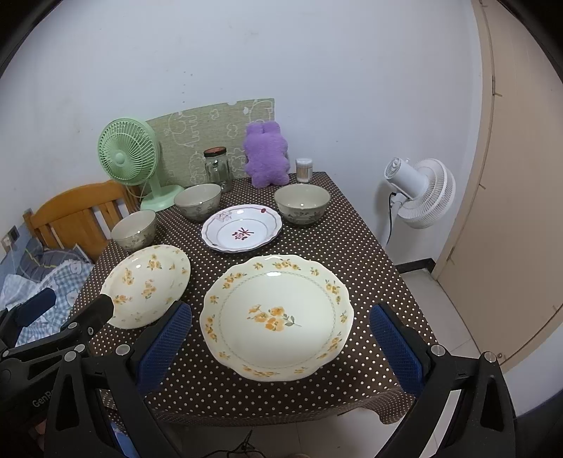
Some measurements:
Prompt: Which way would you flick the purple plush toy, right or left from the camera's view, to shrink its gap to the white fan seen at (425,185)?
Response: Right

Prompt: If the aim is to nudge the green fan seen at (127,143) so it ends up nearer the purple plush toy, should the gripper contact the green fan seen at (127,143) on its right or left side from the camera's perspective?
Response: Left

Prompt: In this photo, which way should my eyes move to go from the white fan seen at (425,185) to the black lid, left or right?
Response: Left

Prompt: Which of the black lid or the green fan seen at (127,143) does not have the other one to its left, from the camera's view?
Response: The green fan

